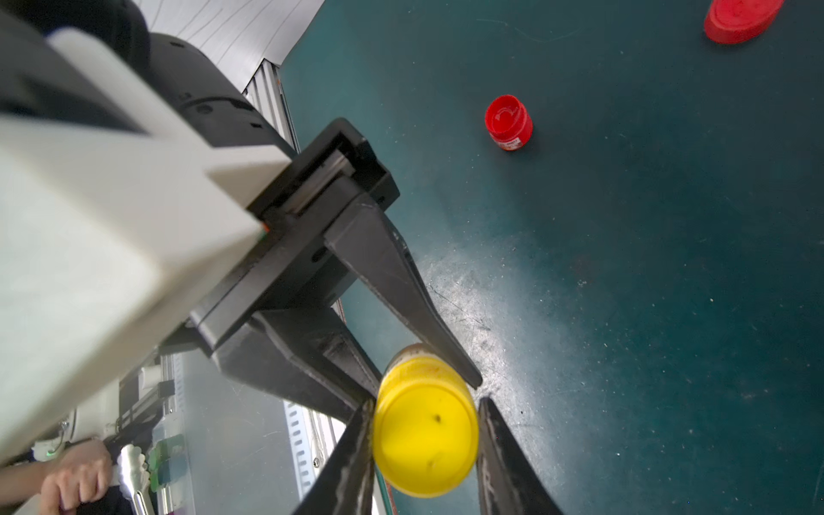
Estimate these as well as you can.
> To get to the red lid at (736, 20) in this view, which way must the yellow lid at (425, 444) slide, left or right? Format: JSON
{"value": "right"}
> In the wrist camera image, does the red paint jar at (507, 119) need to be moved right or left to be at the red lid at (736, 20)? Format: JSON
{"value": "right"}
> The red paint jar won't move. To reach it, does the yellow lid at (425, 444) go up or down in the image? Format: JSON
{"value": "up"}
> If a person carried the red paint jar to the yellow lid at (425, 444), would they be moving it farther from the camera or closer to the camera? Format: JSON
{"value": "closer"}
> To head to the red paint jar, should the red lid at (736, 20) move down or up in the image? Format: JSON
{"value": "down"}
> Would carrying the yellow lid at (425, 444) to the red lid at (736, 20) move it farther from the camera or closer to the camera? Format: JSON
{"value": "farther"}
